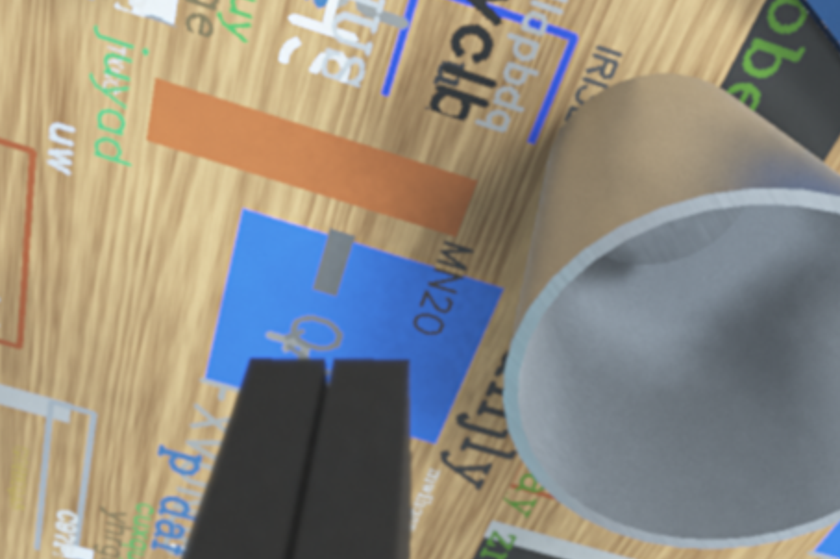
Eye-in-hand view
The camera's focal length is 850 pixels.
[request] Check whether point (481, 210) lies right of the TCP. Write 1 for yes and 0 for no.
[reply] 1
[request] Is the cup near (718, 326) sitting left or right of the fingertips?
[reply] right
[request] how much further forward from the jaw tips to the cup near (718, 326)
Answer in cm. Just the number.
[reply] 13.8
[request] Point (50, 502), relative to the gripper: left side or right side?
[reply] left
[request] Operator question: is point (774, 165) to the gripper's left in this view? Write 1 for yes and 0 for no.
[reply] 0
